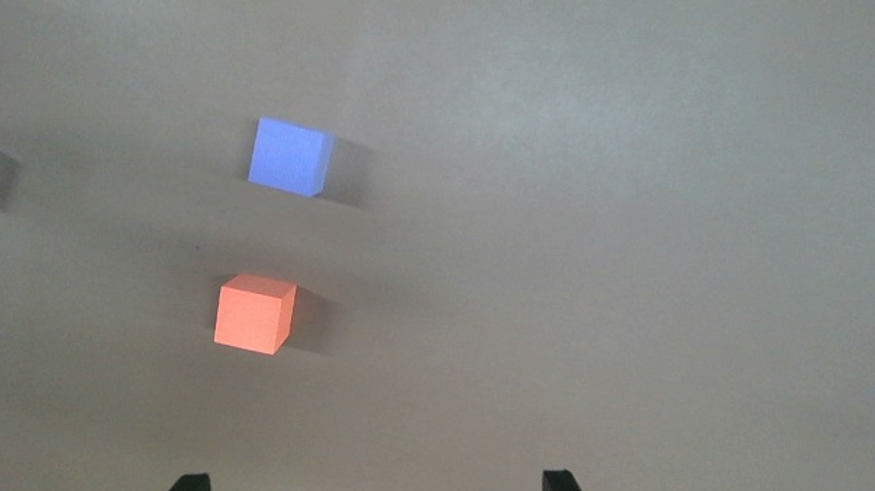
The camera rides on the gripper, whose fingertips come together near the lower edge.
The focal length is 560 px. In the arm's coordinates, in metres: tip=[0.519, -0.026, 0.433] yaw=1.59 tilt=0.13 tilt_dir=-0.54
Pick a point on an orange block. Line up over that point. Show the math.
Orange block: pixel (255, 315)
Going straight down, the gripper lands at: (430, 240)
Error right in the image ≈ -0.169 m
Error up in the image ≈ -0.065 m
Image right, in the arm's axes = (cos(yaw), sin(yaw)) = (cos(1.59), sin(1.59)) = (-0.019, 1.000)
Image up, in the arm's axes = (-sin(yaw), cos(yaw)) = (-1.000, -0.019)
Move = error right × image right + error up × image up = -0.169 × (-0.019, 1.000) + (-0.065) × (-1.000, -0.019) = (0.068, -0.168) m
Target = tip + move = (0.519, -0.026) + (0.068, -0.168) = (0.587, -0.194) m
Length of the move = √(0.068² + (-0.168)²) = 0.181 m
Lined up to begin with (within 0.02 m)? 0.181 ≥ 0.02, so no
